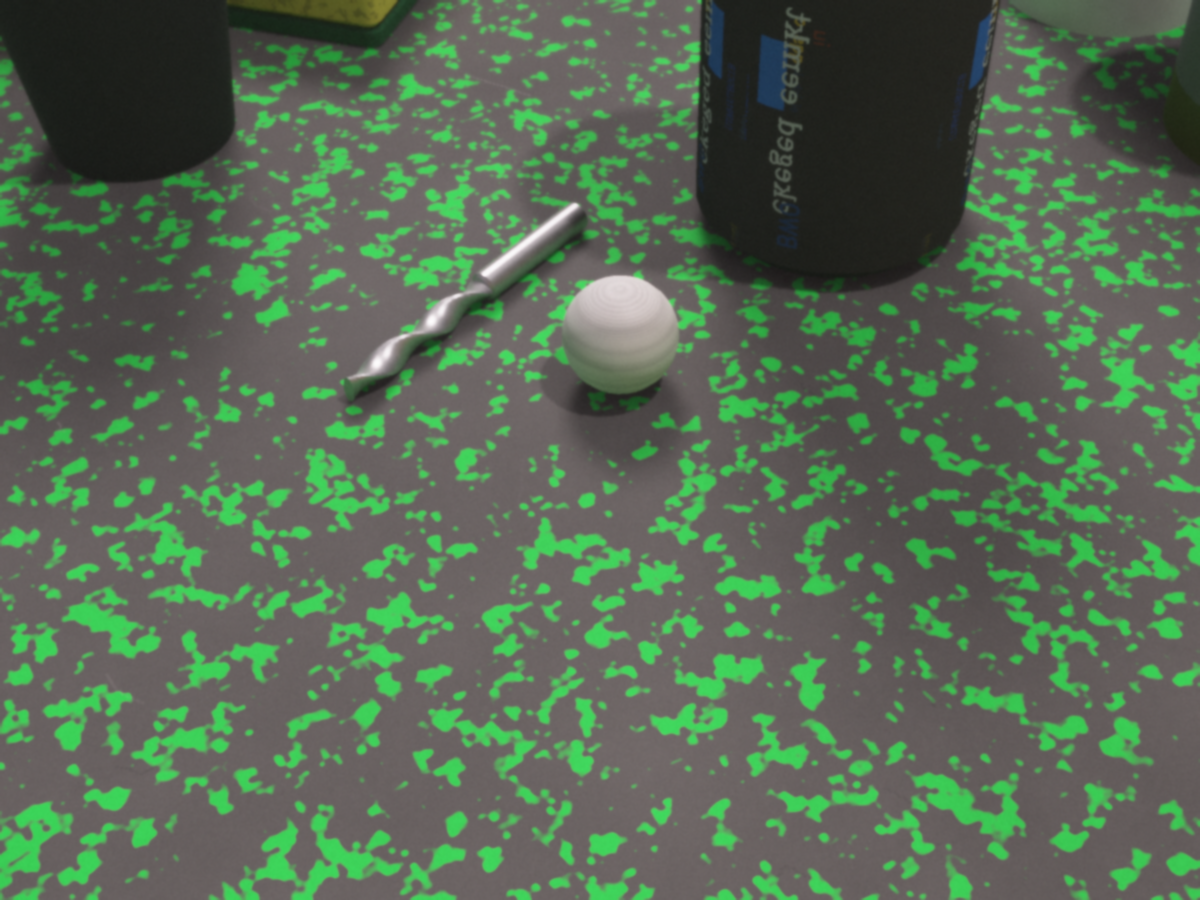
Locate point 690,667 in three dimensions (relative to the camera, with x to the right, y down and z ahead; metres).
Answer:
(0.017, 0.041, 0.302)

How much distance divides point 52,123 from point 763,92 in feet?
0.604

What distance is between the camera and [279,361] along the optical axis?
1.200ft

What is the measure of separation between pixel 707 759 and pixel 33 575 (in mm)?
140

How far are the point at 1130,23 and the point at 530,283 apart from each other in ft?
0.652

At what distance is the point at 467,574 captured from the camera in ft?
1.047

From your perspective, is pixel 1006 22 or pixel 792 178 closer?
pixel 792 178

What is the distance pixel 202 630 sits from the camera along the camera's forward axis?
1.018 feet

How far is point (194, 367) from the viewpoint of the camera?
1.197 ft

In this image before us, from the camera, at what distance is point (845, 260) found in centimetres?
37.3

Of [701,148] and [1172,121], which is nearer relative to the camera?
[701,148]

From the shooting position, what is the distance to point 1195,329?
1.207 feet

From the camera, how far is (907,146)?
1.158ft

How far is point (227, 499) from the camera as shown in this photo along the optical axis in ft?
1.099

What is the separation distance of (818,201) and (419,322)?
0.094m

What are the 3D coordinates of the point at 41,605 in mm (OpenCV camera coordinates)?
(-109, 30, 315)

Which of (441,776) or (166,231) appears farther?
(166,231)
